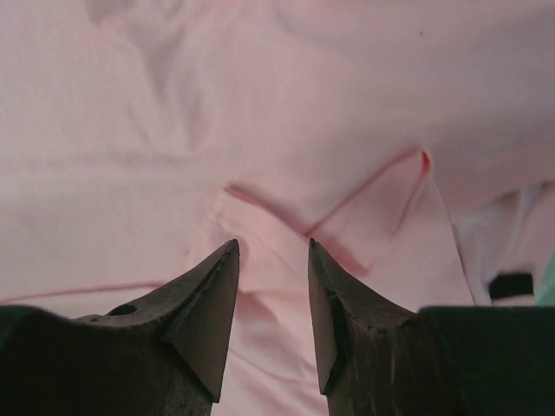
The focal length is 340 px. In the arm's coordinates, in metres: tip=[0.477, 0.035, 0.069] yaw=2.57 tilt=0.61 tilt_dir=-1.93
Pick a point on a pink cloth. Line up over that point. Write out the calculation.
Pink cloth: pixel (382, 130)
Where the gripper would land: (289, 213)
Gap right in the image ~ 0.049 m
Gap up in the image ~ 0.048 m
Image right, in the arm's axes = (cos(yaw), sin(yaw)) = (cos(2.57), sin(2.57)) = (-0.841, 0.541)
Image up, in the arm's axes = (-sin(yaw), cos(yaw)) = (-0.541, -0.841)
Move = gap right * image right + gap up * image up = 0.049 * (-0.841, 0.541) + 0.048 * (-0.541, -0.841) = (-0.067, -0.014) m
Goal = tip + move = (0.477, 0.035) + (-0.067, -0.014) = (0.410, 0.021) m
Length of the move = sqrt((-0.067)**2 + (-0.014)**2) = 0.068 m
Lined up to begin with (within 0.02 m)? 0.068 >= 0.02, so no
